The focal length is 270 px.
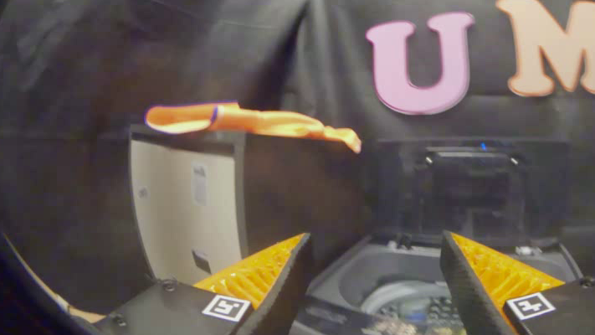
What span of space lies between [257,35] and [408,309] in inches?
32.61

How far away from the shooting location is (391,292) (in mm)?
313

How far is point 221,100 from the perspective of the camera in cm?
72.0

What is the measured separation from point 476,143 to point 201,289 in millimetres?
438

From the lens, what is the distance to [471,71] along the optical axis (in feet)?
1.634

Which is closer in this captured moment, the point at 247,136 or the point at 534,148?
the point at 247,136

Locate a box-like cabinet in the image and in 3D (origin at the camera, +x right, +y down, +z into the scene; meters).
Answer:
[189, 206], at (-0.148, 0.062, 0.347)

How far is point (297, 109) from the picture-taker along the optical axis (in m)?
0.817

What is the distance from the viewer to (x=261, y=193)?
0.292 metres

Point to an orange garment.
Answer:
[253,120]

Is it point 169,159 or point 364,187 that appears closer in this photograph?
point 169,159

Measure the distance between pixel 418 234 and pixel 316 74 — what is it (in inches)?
23.20

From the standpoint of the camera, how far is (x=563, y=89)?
0.359 metres

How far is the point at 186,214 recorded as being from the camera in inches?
14.04

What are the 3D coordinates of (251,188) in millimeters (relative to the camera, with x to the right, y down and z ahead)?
(-48, 25, 280)

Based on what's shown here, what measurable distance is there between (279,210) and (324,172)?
0.355 ft

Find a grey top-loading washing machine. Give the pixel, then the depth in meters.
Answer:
(378, 321), 0.266 meters

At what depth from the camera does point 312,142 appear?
35.8 cm

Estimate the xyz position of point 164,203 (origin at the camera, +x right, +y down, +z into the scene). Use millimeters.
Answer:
(-217, 72, 399)

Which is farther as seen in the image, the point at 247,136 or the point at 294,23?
the point at 294,23
